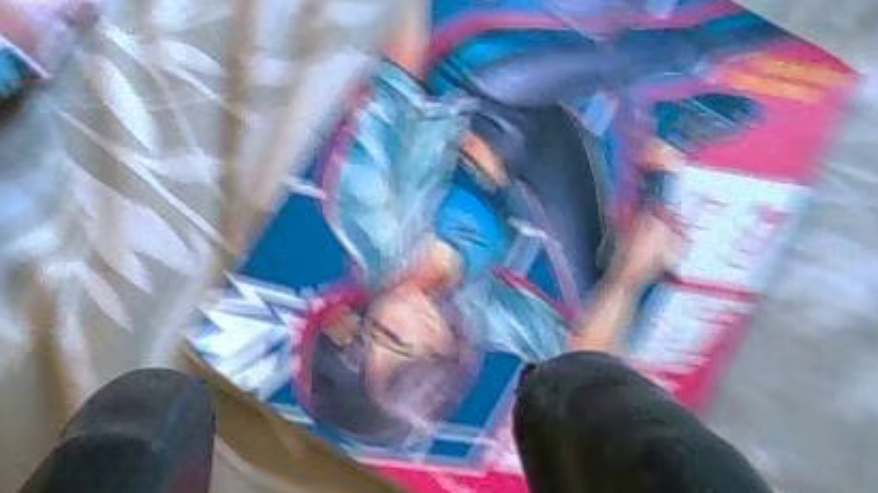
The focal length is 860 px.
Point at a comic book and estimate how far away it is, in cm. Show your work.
Location: (567, 161)
Endpoints: (340, 107), (734, 342)
Apparent span = √((734 - 340)² + (342 - 107)²) = 459 px
Real span ≈ 14.8 cm
Depth = focal length × real span / apparent span = 860 × 14.8 / 459 = 27.7 cm
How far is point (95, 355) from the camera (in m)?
0.277
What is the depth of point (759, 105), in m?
0.287
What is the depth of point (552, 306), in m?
0.270
